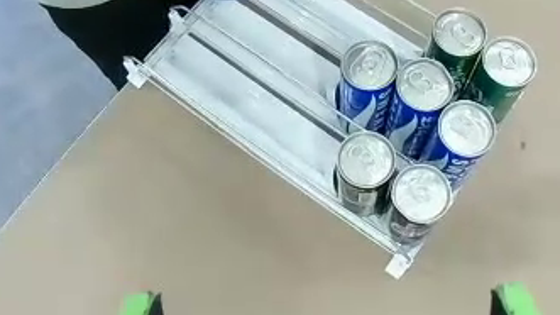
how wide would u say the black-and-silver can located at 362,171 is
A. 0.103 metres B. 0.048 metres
B
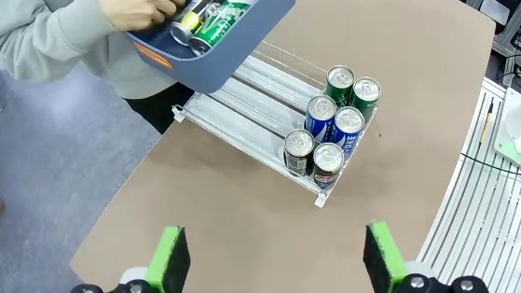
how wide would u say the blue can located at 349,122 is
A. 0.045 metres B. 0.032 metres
A
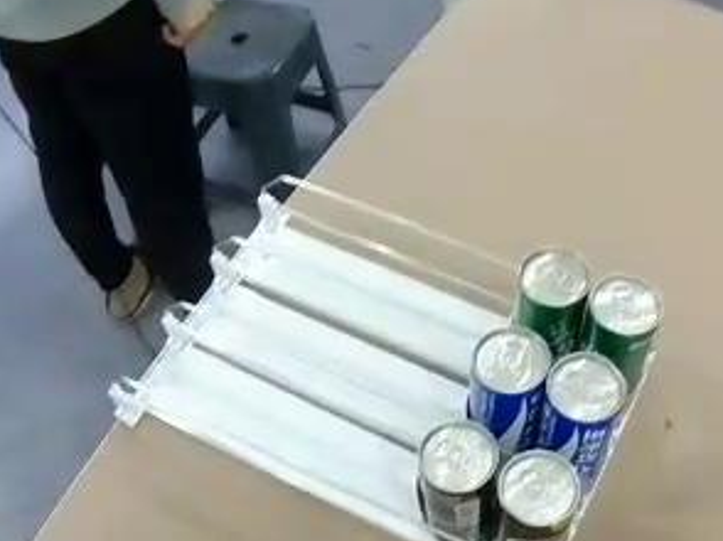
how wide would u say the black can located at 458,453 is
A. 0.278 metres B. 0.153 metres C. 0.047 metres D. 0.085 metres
C
